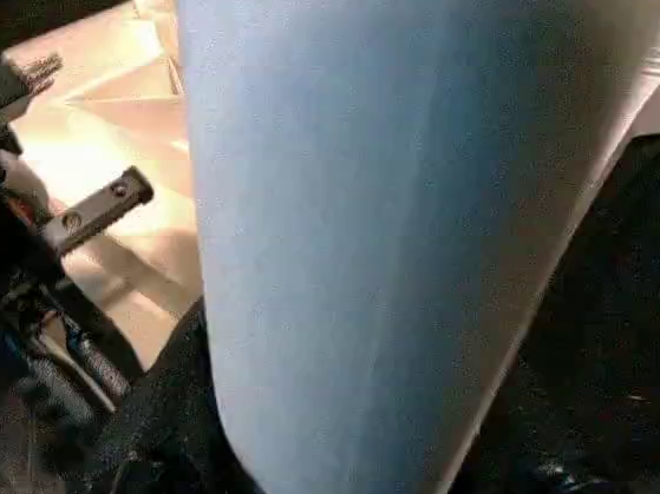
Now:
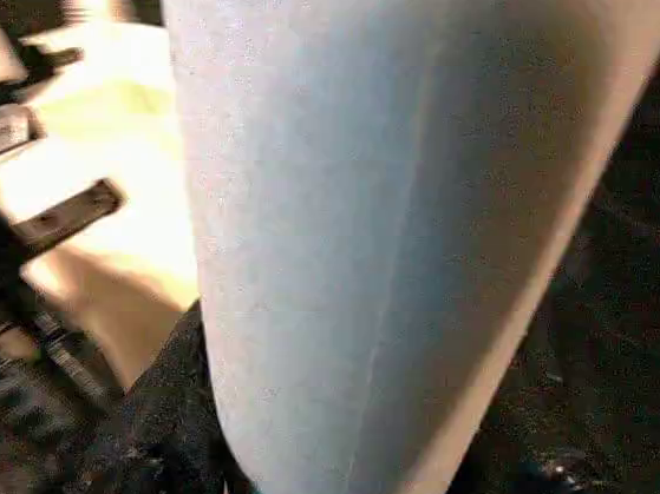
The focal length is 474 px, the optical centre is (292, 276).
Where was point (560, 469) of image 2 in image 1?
on the gripper
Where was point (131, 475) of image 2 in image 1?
on the gripper
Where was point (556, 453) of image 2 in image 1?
on the gripper
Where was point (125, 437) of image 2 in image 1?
on the gripper
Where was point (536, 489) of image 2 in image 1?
on the gripper
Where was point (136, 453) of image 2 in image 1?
on the gripper
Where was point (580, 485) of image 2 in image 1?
on the gripper
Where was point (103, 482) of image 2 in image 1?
on the gripper
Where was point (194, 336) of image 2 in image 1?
on the gripper
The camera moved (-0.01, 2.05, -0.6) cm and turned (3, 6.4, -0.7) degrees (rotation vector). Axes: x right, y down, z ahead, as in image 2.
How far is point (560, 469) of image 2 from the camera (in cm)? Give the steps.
Same point in image 1: it moves with the camera, so can't triangulate
Depth by eye ≈ 6.3 cm
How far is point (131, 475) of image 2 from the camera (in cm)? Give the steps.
Same point in image 1: it moves with the camera, so can't triangulate
Depth by eye ≈ 5.9 cm
